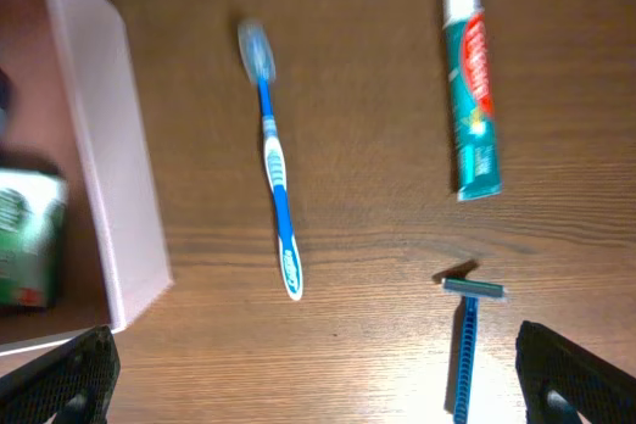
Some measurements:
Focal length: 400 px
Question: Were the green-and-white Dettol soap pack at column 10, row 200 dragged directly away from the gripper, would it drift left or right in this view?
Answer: Left.

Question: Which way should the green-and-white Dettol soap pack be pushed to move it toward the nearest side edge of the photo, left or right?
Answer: Left.

